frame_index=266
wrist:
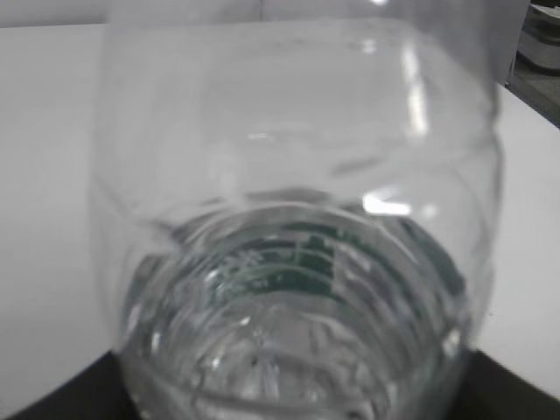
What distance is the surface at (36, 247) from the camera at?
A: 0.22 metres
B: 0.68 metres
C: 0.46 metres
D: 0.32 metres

A

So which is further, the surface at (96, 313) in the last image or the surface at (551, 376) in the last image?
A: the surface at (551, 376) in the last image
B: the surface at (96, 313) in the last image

B

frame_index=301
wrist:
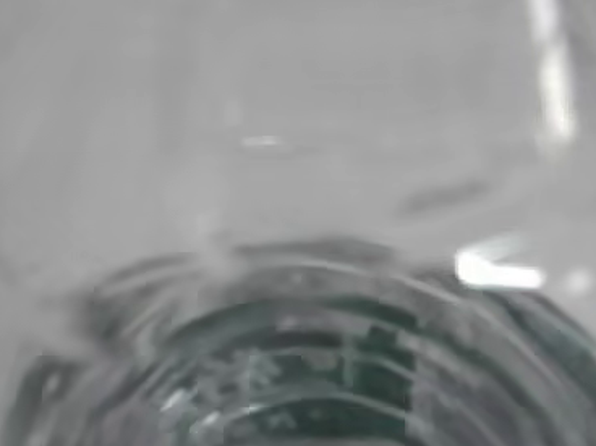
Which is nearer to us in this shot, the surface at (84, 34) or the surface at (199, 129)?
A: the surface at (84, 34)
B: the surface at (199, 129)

B

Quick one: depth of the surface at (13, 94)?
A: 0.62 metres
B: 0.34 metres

B

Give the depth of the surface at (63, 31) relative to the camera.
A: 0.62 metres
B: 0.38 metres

B

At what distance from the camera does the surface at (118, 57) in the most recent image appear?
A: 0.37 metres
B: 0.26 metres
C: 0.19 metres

A

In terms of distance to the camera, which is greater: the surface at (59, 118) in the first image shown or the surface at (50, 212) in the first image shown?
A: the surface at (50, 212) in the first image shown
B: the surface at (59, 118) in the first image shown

B

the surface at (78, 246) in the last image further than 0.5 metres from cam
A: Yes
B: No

B

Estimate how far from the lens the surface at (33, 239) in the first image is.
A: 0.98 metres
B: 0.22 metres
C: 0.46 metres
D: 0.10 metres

B

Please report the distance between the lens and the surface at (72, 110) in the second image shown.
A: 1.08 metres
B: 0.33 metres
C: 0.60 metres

B

